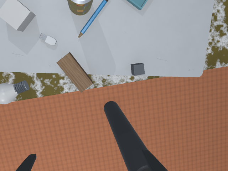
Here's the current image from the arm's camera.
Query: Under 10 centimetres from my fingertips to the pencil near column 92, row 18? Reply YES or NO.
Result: NO.
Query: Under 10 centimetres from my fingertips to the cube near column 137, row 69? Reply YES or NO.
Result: NO.
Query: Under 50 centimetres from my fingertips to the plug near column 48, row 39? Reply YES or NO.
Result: YES.
